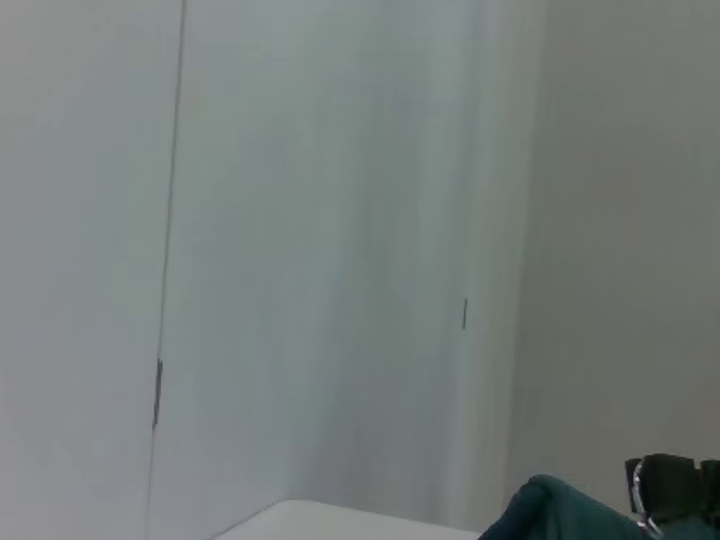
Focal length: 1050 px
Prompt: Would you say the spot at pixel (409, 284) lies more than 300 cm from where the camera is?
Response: No

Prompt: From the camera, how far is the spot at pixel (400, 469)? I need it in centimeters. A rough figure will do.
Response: 125 cm

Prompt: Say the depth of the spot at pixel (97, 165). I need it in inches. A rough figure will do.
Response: 24 in

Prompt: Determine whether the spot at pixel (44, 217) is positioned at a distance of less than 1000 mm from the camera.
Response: Yes

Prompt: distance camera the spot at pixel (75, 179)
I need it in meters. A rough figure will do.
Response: 0.60 m

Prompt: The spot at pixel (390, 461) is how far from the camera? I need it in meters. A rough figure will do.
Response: 1.21 m

